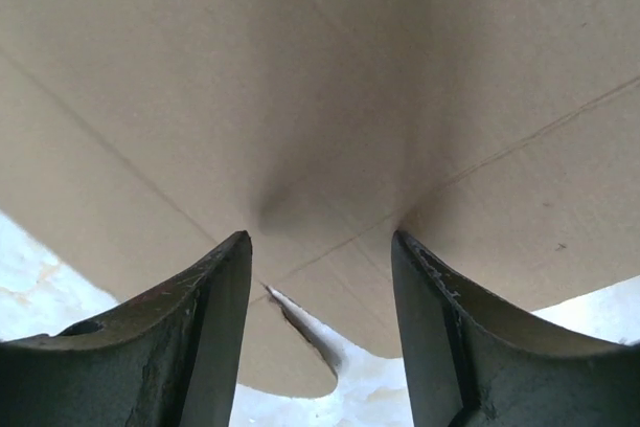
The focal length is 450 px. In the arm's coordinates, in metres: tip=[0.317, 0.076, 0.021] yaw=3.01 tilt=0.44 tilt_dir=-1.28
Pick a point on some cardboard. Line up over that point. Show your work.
Cardboard: pixel (485, 86)
Where the gripper would land: (326, 228)
Gap right in the picture ≈ 0.044 m
Gap up in the picture ≈ 0.053 m
Picture right, in the arm's axes = (cos(yaw), sin(yaw)) = (cos(3.01), sin(3.01)) = (-0.991, 0.131)
Picture up, in the arm's axes = (-sin(yaw), cos(yaw)) = (-0.131, -0.991)
Move = gap right * picture right + gap up * picture up = 0.044 * (-0.991, 0.131) + 0.053 * (-0.131, -0.991) = (-0.051, -0.047) m
Goal = tip + move = (0.317, 0.076) + (-0.051, -0.047) = (0.266, 0.029) m
Length of the move = sqrt((-0.051)^2 + (-0.047)^2) = 0.069 m
Lined up already (within 0.02 m)? 0.069 >= 0.02, so no
